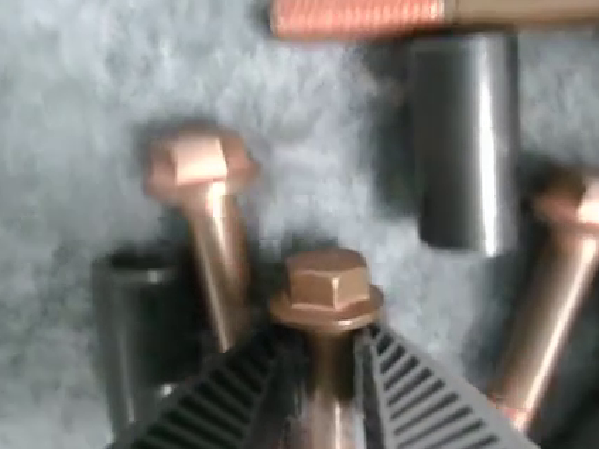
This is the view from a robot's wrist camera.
Question: the depth at pixel (339, 62)?
Answer: Roughly 0.108 m.

Question: What is the distance between pixel (58, 34) and the bolt located at (331, 290), measured point to point?
Answer: Roughly 0.064 m.

Question: For this image, determine the depth of the bolt located at (331, 290).
Answer: Roughly 0.103 m.

Question: how far pixel (317, 143) from pixel (376, 184)
Answer: Roughly 0.013 m.

Question: Pixel (297, 381) is how far from pixel (339, 62)?
Answer: Roughly 0.057 m.

